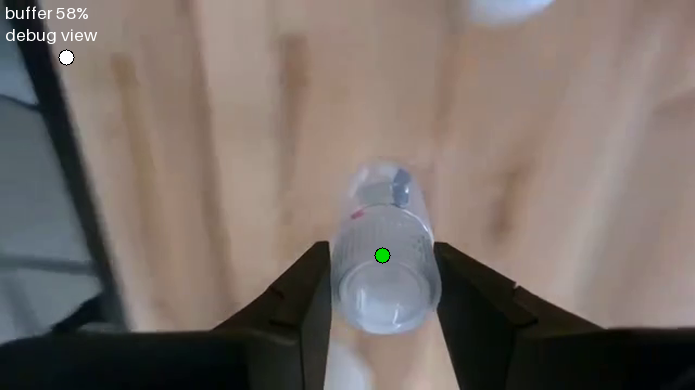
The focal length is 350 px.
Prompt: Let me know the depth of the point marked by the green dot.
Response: It's about 9.4 centimeters away.

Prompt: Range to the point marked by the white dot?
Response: 20.2 centimeters, roughly.

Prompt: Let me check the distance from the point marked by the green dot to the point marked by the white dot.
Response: That's roughly 22.8 centimeters.

